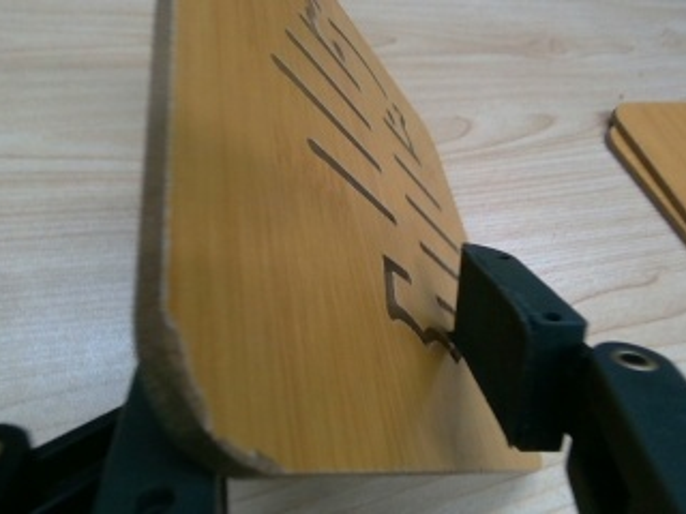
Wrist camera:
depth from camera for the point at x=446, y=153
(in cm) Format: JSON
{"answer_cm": 20.9}
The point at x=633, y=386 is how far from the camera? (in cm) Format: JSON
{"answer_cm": 6.4}
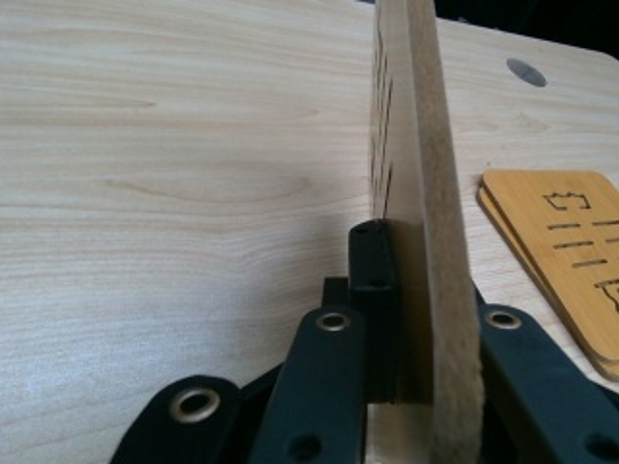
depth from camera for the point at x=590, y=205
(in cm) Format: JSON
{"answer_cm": 29.0}
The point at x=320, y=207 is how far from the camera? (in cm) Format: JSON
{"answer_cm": 22.6}
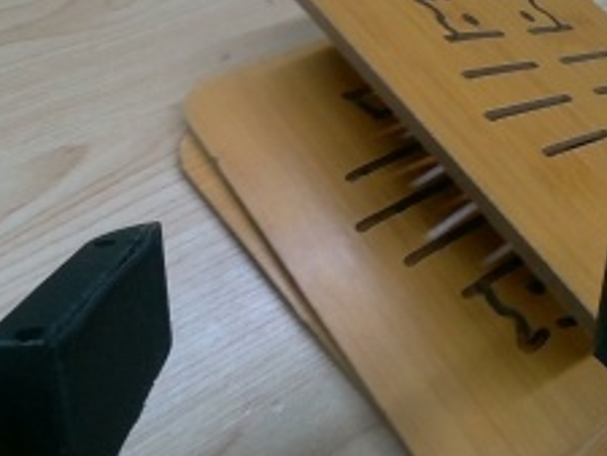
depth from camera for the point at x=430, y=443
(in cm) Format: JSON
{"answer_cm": 13.2}
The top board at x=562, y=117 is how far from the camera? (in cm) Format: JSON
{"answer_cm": 16.3}
